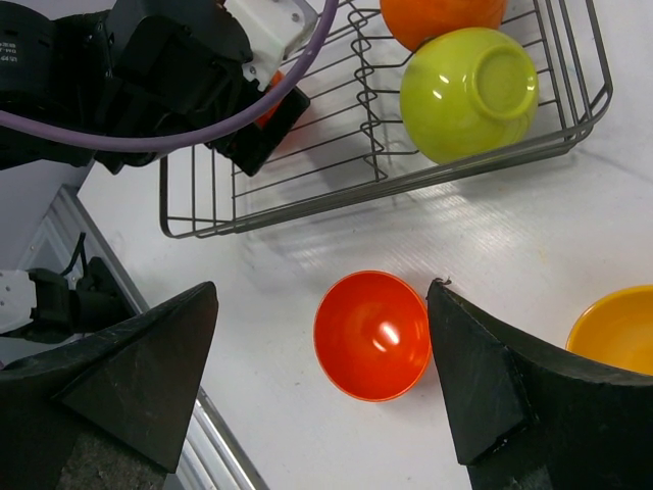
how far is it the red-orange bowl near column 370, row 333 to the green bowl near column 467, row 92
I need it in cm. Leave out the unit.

22.9

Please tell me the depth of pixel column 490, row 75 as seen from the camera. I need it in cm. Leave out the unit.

27.3

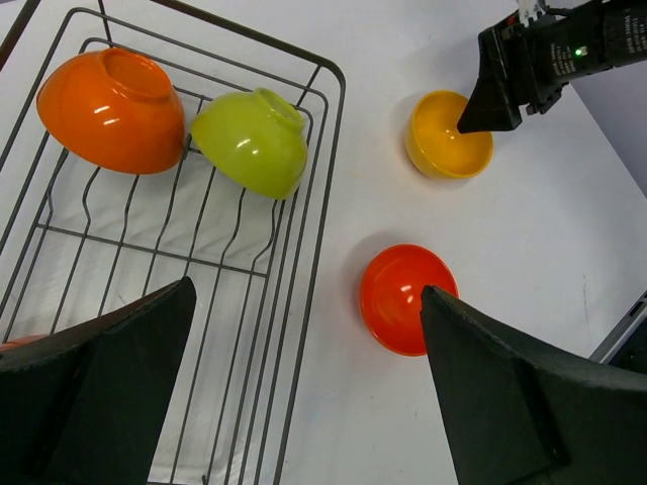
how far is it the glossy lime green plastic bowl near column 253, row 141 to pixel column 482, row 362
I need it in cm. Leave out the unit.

27.1

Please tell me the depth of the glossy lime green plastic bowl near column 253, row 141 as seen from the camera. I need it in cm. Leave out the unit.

32.1

